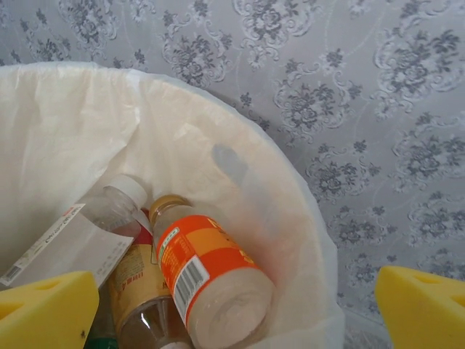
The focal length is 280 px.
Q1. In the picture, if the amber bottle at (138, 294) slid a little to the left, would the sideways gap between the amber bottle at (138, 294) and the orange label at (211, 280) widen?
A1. Yes

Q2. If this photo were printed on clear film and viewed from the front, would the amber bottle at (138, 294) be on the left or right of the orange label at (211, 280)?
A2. Left

